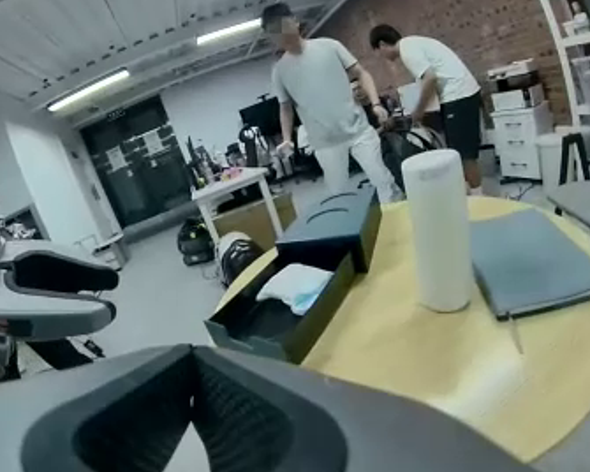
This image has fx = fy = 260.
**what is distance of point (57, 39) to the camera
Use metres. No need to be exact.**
1.6 metres

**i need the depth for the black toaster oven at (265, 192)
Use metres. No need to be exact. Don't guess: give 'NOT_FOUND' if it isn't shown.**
NOT_FOUND

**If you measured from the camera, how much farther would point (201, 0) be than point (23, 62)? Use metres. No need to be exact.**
0.9 metres

